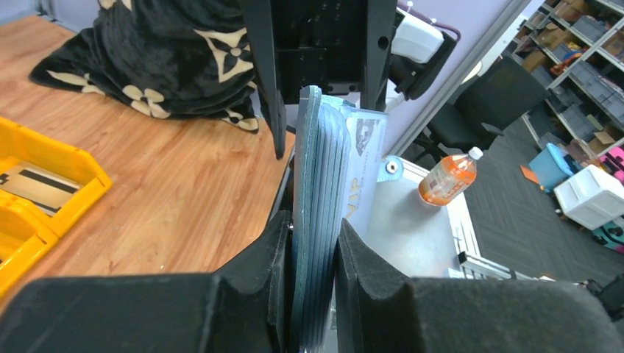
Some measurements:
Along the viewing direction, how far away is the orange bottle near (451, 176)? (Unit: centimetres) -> 85.8 cm or so.
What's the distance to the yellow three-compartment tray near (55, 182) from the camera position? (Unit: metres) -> The depth is 0.524 m.
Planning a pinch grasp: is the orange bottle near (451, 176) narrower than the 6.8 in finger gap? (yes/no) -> Yes.
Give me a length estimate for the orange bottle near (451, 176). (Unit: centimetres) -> I'd say 20.6 cm.
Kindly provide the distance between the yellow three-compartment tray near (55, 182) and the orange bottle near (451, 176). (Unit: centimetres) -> approx 86.7 cm
